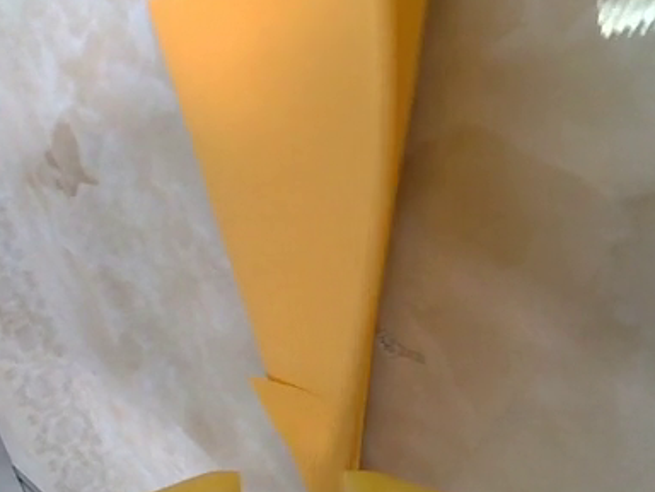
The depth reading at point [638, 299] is 10.2 cm.
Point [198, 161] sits 17.5 cm from the camera.
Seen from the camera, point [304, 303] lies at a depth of 16.2 cm.
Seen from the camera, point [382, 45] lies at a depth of 11.4 cm.
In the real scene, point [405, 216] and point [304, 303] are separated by 4.3 cm, point to point.
